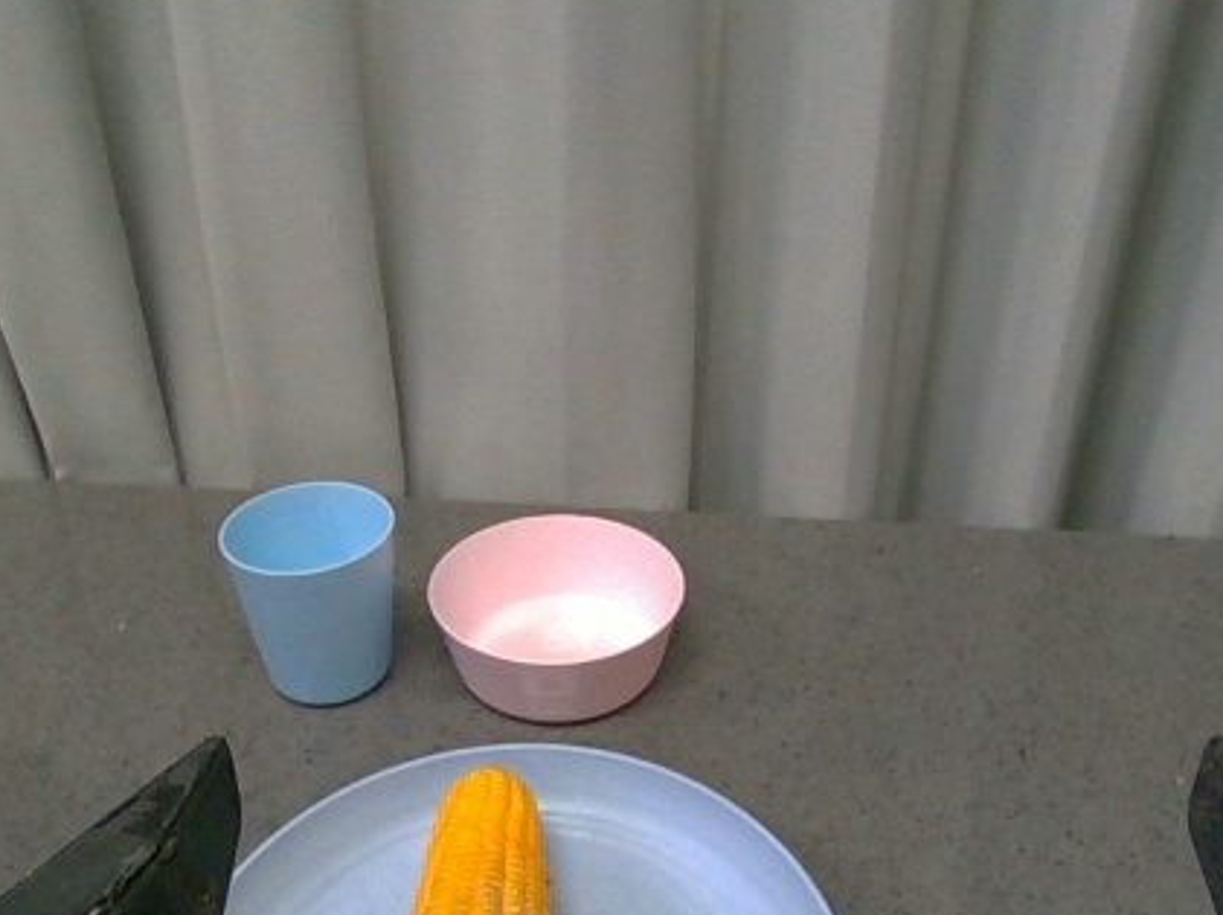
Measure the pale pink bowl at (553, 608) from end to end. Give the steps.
Real size ≈ 11.1 cm
Endpoints: (437, 618), (675, 618)
Apparent size = 675 − 437 = 238 px
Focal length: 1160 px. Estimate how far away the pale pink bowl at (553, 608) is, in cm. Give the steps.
Depth = focal length × real size / apparent size = 1160 × 11.1 / 238 = 54.1 cm
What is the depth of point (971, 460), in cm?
67.7
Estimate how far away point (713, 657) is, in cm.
56.5
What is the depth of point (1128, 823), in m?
0.468
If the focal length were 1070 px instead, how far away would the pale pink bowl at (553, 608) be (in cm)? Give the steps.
Depth = focal length × real size / apparent size = 1070 × 11.1 / 238 = 49.9 cm
